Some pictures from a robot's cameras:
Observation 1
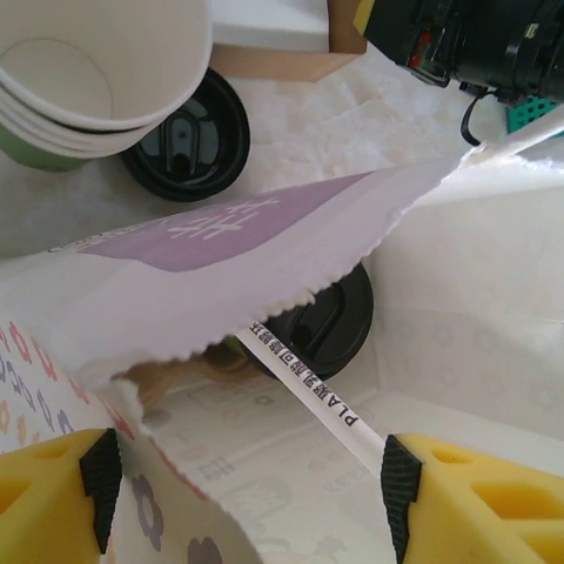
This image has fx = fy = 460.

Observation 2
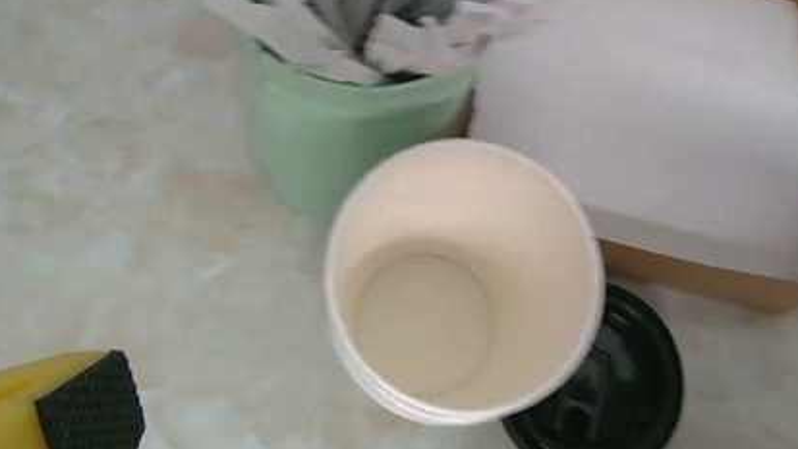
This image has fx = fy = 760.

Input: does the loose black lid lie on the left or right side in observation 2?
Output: Right
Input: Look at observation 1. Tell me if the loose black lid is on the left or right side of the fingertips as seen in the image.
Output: Left
